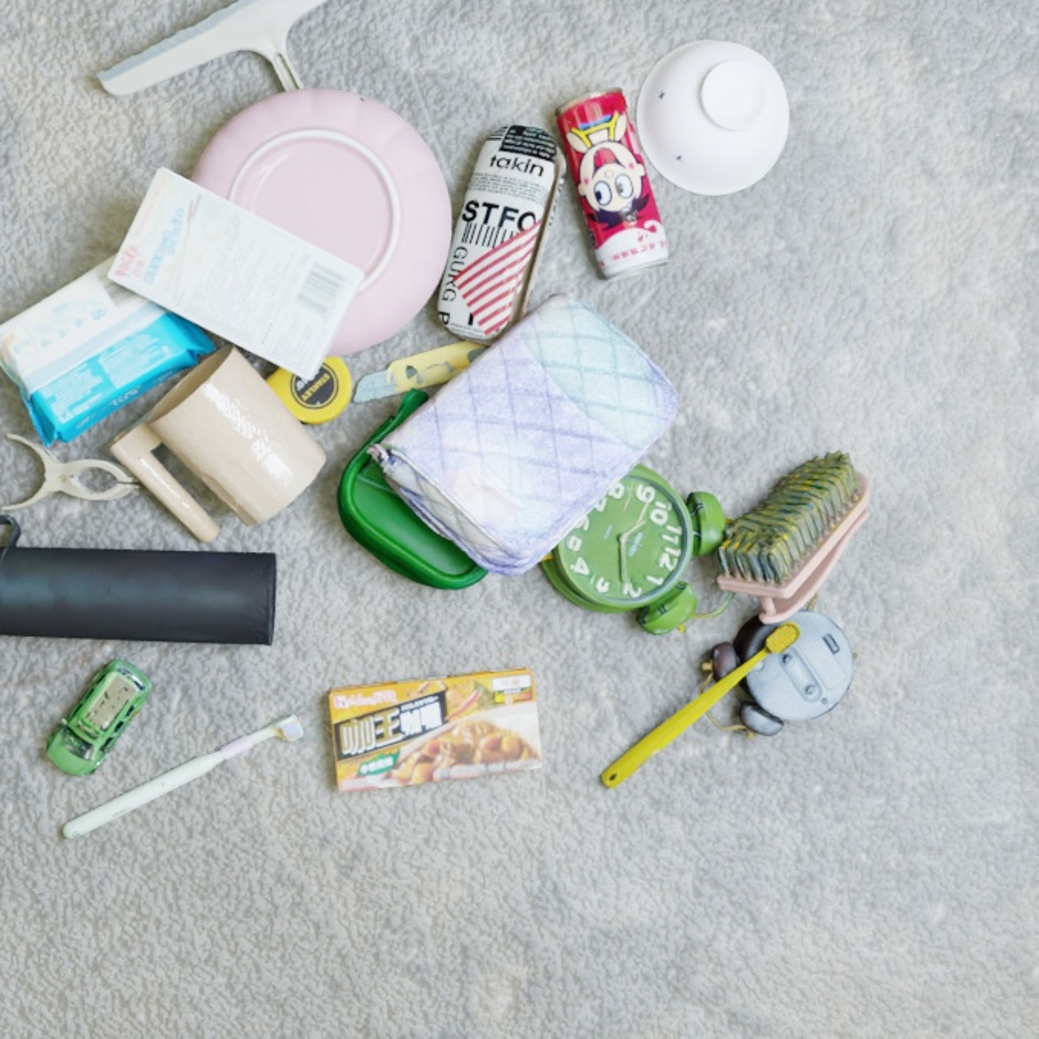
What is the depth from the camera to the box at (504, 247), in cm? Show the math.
Opposite edges: (528, 126), (468, 339)
Actual span parallel to the image plane ≈ 16.5 cm
Span in the image = √((528 − 468)² + (339 − 126)²) = 221 px
Focal length ≈ 1400 px
Depth = focal length × actual span ÷ span in the image = 1400 × 16.5 ÷ 221 = 104.5 cm
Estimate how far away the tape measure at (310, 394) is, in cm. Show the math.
Opposite edges: (267, 383), (353, 383)
Actual span parallel to the image plane ≈ 6.3 cm
Span in the image = 353 − 267 = 86 px
Depth = focal length × actual span ÷ span in the image = 1400 × 6.3 ÷ 86 = 102.6 cm
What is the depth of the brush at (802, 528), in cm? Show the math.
Opposite edges: (847, 455), (737, 594)
Actual span parallel to the image plane ≈ 13.1 cm
Span in the image = √((847 − 737)² + (594 − 455)²) = 177 px
Depth = focal length × actual span ÷ span in the image = 1400 × 13.1 ÷ 177 = 103.6 cm
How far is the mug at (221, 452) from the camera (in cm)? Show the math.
Opposite edges: (167, 392), (280, 513)
Actual span parallel to the image plane ≈ 11.8 cm
Span in the image = √((280 − 167)² + (513 − 392)²) = 166 px
Depth = focal length × actual span ÷ span in the image = 1400 × 11.8 ÷ 166 = 99.5 cm
